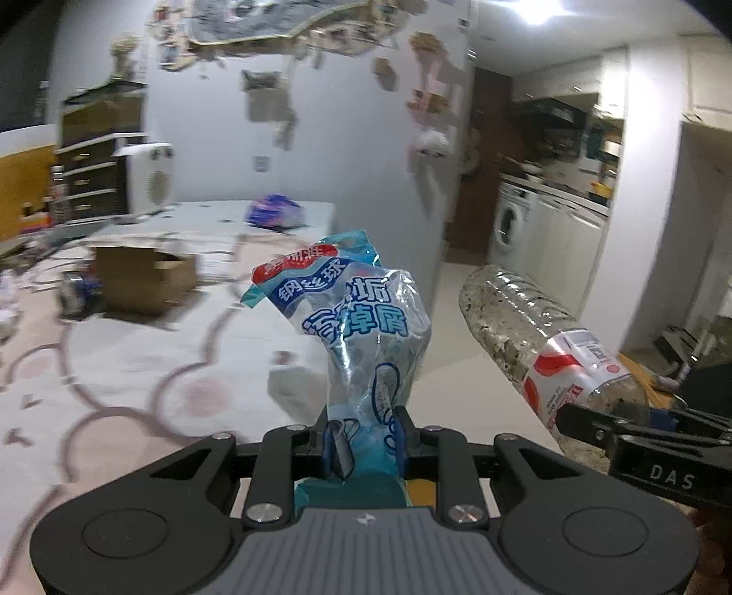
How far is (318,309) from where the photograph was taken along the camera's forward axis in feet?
0.522

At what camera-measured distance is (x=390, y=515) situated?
0.061 m

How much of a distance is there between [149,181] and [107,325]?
0.702m

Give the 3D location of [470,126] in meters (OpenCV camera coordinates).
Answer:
(0.982, -1.970, 2.703)

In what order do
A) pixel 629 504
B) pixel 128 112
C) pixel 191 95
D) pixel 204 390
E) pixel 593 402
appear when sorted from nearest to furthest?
pixel 629 504, pixel 593 402, pixel 204 390, pixel 128 112, pixel 191 95

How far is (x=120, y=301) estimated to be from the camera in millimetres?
368

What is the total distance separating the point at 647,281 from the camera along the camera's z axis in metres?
1.218

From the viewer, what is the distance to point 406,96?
0.939 m

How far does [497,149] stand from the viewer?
2.814 m

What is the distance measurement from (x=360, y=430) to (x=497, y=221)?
3.205 meters

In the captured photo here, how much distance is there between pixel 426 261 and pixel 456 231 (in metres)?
2.225

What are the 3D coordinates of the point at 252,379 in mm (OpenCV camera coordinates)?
(-103, 41, 297)

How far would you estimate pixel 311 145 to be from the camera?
102.5cm

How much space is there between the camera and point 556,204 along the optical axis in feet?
6.616

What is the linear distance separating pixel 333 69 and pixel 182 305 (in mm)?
977

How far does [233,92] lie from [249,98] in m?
0.066

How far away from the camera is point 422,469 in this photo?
0.317 feet

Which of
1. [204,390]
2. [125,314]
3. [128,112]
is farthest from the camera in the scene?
[128,112]

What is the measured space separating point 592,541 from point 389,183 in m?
1.199

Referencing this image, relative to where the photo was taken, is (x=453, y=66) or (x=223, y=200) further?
(x=223, y=200)

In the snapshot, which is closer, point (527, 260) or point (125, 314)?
point (125, 314)

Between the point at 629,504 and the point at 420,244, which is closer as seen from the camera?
the point at 629,504

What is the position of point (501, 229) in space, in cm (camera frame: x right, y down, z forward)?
(122.4, -95.0, 282.9)
